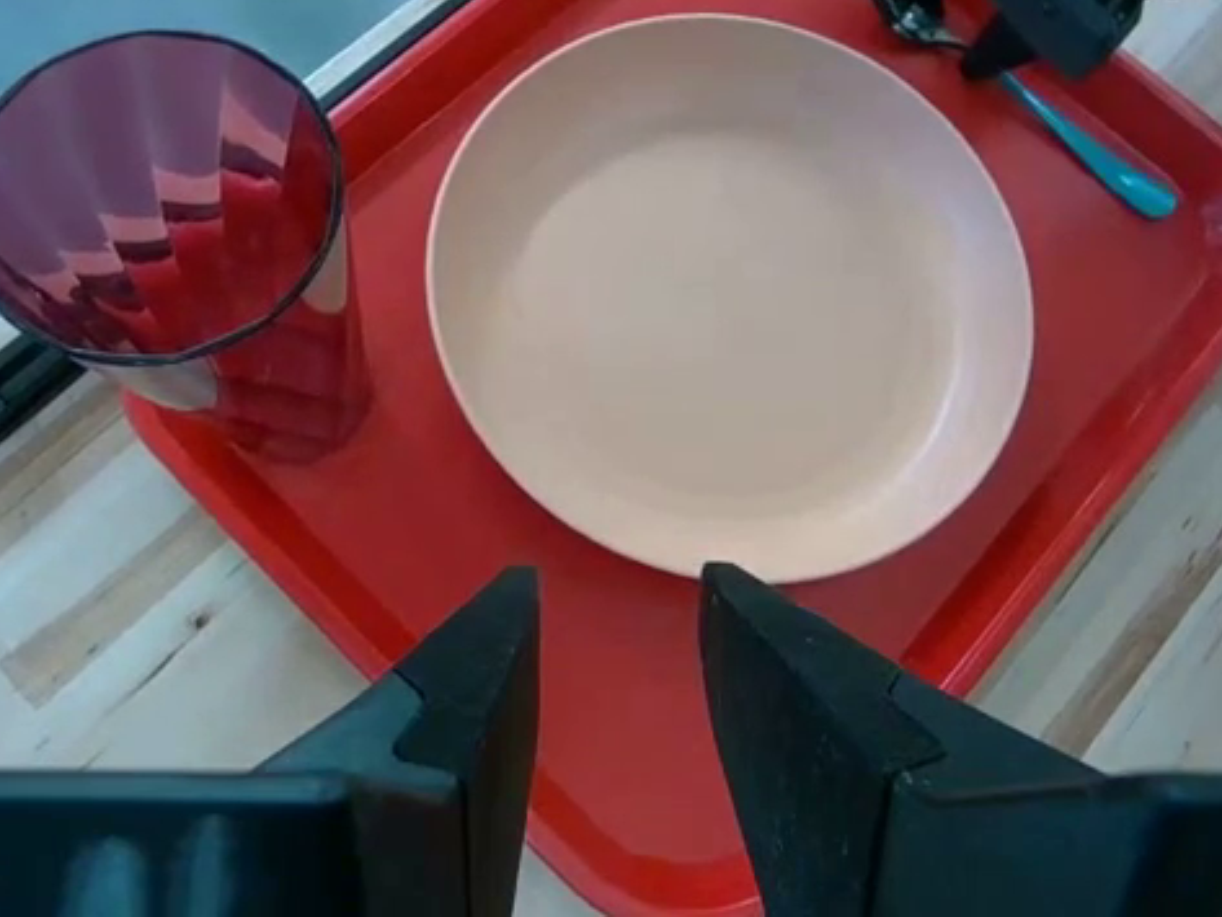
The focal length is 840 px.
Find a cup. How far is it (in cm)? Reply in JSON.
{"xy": [148, 184], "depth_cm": 24.3}
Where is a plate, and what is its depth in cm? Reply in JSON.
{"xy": [729, 275], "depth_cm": 37.4}
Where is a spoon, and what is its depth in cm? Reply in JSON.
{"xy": [1143, 192], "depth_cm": 40.2}
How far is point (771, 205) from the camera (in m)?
0.383
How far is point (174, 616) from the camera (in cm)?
32.7
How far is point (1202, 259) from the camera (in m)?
0.401
